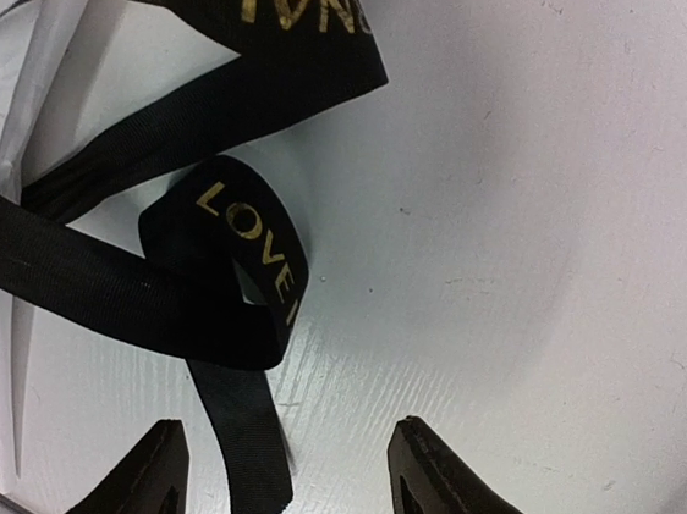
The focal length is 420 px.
How far ahead, along the approach direction, is the black lettered ribbon from the gripper fingers, in cm? Just the number. 2.2
Seen from my wrist camera, is the black lettered ribbon above or below my line, and how far, in cm? up: 2.2
For alignment with the black lettered ribbon, what lateral step should the arm take, in cm? left: 2.9
